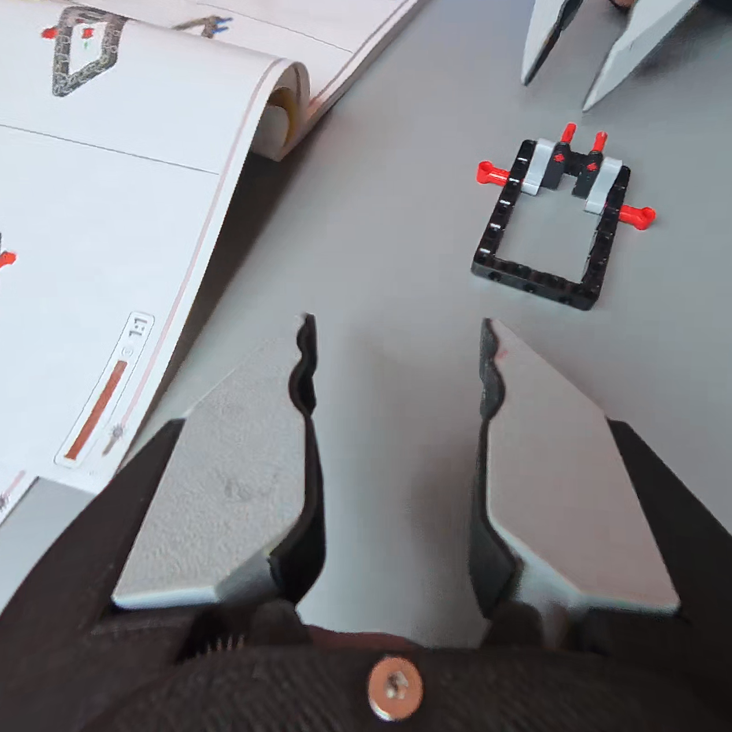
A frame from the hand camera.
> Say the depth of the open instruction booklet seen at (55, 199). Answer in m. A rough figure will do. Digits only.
0.21
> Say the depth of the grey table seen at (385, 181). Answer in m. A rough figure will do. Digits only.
0.24
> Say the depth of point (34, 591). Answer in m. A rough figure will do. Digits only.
0.07
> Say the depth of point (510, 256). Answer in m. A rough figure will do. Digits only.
0.21
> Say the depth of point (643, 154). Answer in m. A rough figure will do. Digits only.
0.24
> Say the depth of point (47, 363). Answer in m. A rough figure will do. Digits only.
0.19
